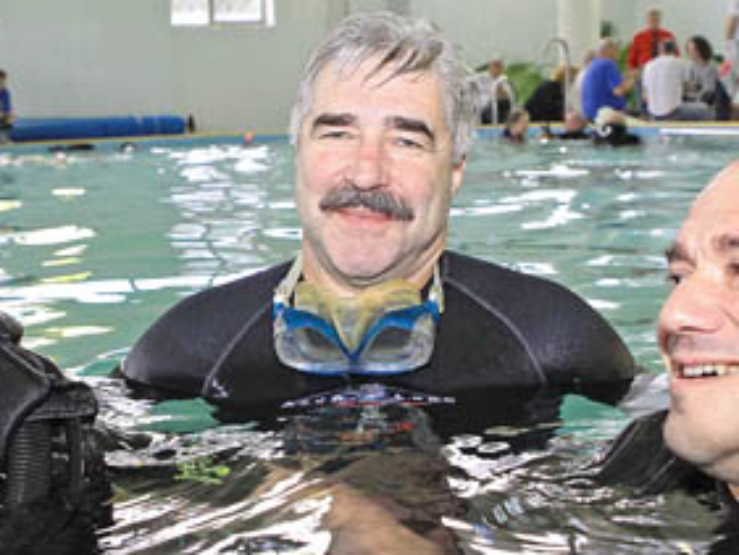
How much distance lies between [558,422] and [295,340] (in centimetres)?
70

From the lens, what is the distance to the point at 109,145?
18.4 meters

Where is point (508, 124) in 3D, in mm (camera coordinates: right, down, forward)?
(1764, -1935, 16584)

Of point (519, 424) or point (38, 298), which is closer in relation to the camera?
point (519, 424)

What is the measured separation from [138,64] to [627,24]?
944cm

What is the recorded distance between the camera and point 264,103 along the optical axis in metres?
22.3

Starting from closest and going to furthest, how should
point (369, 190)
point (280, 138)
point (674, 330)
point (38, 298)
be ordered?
1. point (674, 330)
2. point (369, 190)
3. point (38, 298)
4. point (280, 138)

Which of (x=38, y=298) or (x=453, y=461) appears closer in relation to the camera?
(x=453, y=461)

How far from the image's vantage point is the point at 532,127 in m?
18.5

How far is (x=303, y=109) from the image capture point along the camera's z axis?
329 centimetres

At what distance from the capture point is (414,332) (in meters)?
3.29

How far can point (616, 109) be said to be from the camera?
15.3m

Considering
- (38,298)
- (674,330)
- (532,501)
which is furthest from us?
(38,298)

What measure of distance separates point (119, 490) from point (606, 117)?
1261cm

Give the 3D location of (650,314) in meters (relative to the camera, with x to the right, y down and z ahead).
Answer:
(1.14, 0.15, 5.30)

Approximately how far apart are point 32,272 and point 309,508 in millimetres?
4571

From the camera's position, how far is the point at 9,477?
2391 millimetres

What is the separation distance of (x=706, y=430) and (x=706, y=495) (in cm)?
53

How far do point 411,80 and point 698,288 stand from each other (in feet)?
4.34

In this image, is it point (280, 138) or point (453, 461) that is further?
point (280, 138)

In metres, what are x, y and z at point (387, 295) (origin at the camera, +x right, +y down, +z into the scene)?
(0.05, 0.05, 3.29)

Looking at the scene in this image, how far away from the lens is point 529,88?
2196 centimetres

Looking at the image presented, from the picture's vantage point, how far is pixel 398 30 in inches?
128
